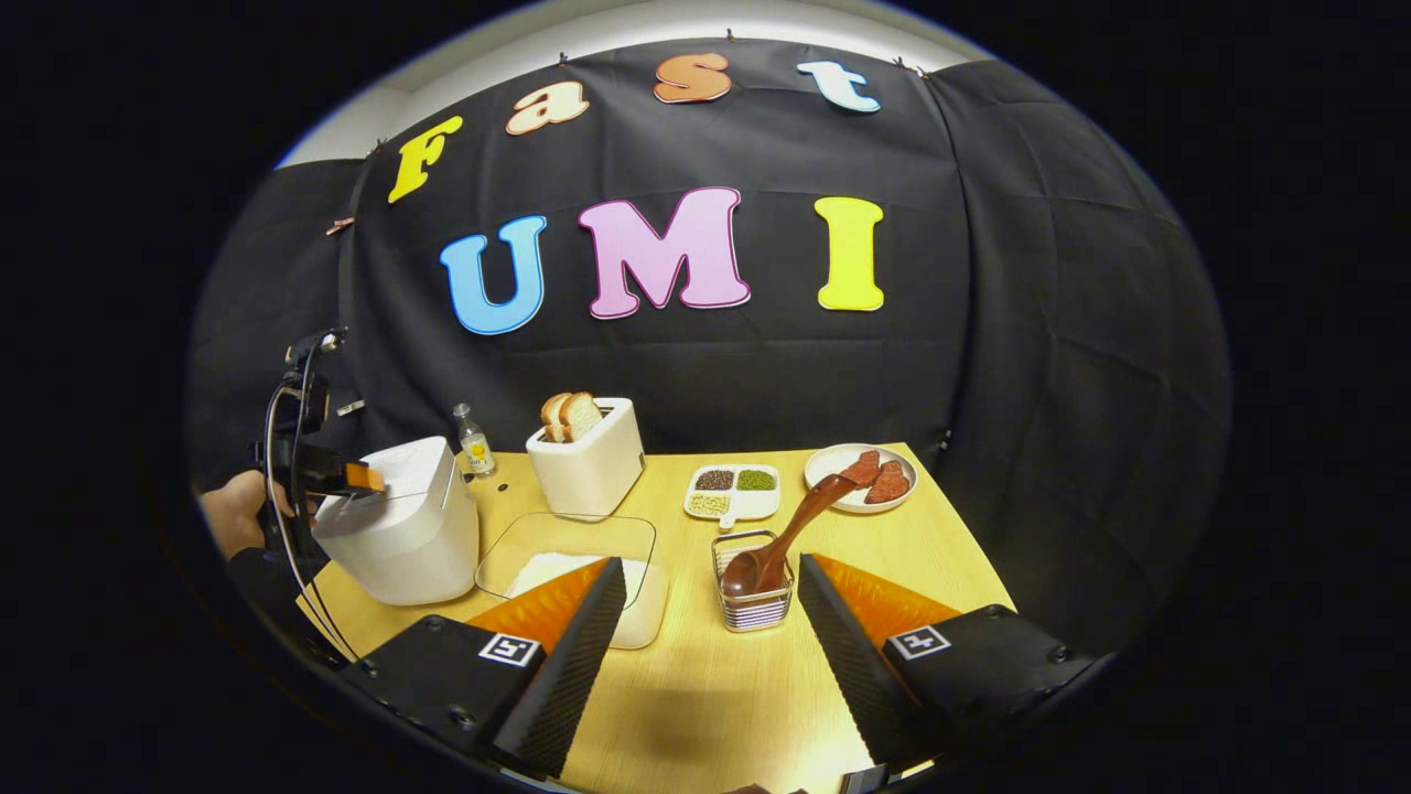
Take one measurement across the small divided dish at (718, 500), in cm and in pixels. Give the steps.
Actual size ≈ 15.8 cm
Opposite edges: (685, 497), (779, 497)
Apparent size = 779 − 685 = 94 px
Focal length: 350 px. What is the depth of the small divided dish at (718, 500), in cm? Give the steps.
Depth = focal length × actual size / apparent size = 350 × 15.8 / 94 = 58.8 cm
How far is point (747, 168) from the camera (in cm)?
59.4
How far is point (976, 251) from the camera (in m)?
0.612
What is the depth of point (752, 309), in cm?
72.3
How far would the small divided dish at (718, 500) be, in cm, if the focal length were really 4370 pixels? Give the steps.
Depth = focal length × actual size / apparent size = 4370 × 15.8 / 94 = 734.5 cm
